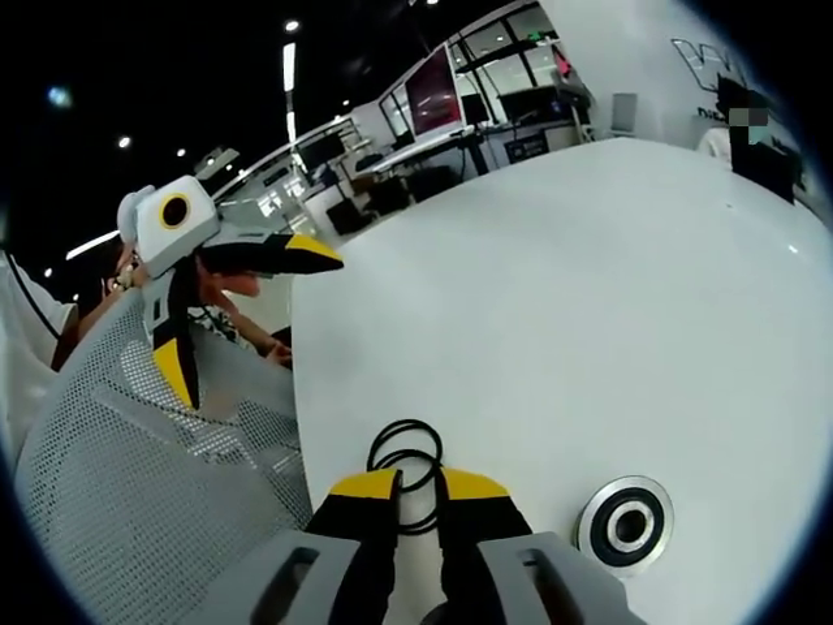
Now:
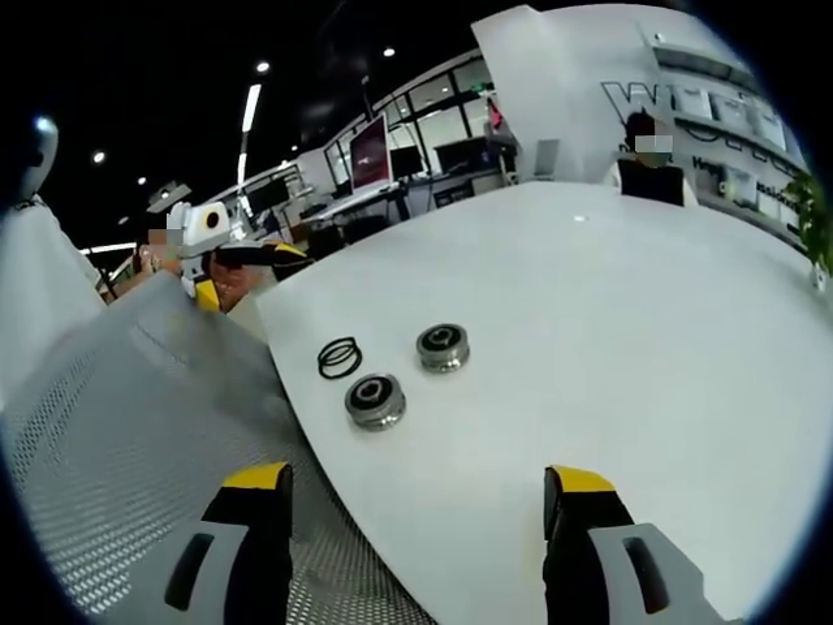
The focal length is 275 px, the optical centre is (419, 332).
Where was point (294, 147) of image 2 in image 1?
[346, 102]
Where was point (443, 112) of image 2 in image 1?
[501, 61]
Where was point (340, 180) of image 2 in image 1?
[399, 131]
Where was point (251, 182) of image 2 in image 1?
[304, 139]
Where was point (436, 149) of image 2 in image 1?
[500, 98]
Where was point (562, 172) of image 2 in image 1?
[643, 130]
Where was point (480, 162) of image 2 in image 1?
[552, 112]
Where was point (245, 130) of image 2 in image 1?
[288, 90]
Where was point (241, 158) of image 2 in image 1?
[289, 117]
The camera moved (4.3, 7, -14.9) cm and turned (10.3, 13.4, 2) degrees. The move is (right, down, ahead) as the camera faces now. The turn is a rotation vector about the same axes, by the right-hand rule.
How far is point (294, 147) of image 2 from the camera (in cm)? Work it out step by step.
In image 1: (346, 102)
Lens distortion: too large to triangulate
Depth ≈ 390.9 cm
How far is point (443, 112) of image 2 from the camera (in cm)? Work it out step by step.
In image 1: (501, 61)
Lens distortion: too large to triangulate
Depth ≈ 286.3 cm
